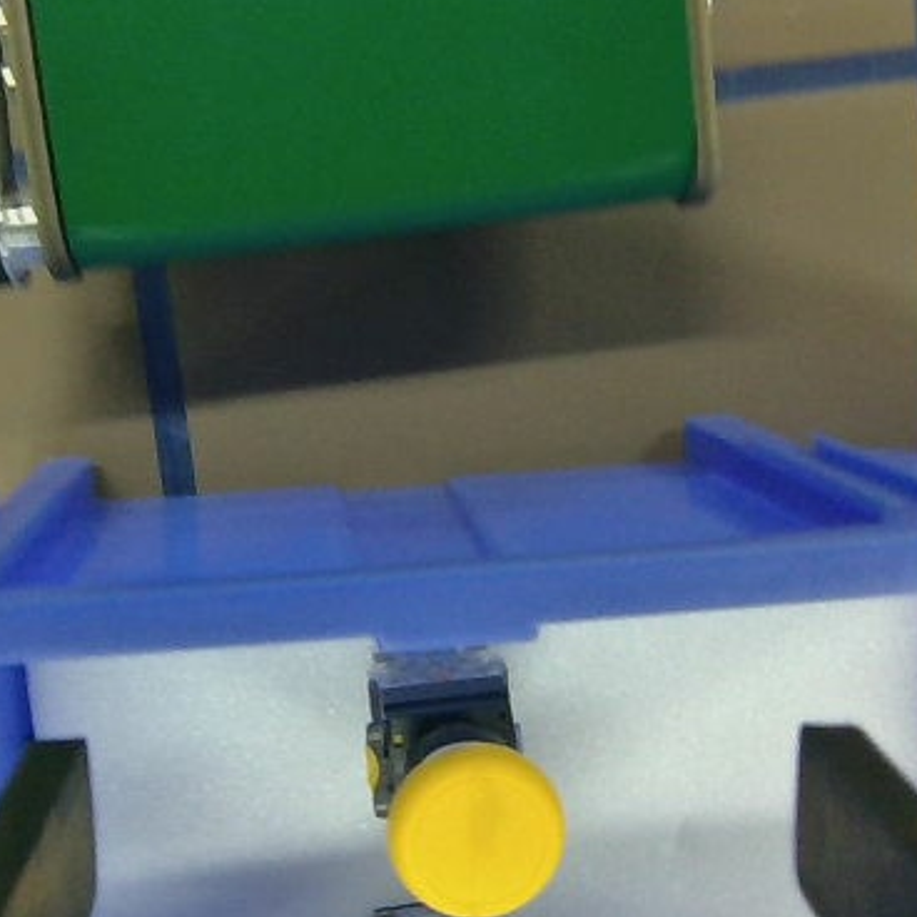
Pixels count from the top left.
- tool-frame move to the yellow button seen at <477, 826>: 1.5 centimeters to the right, 5.9 centimeters down, 8.7 centimeters forward
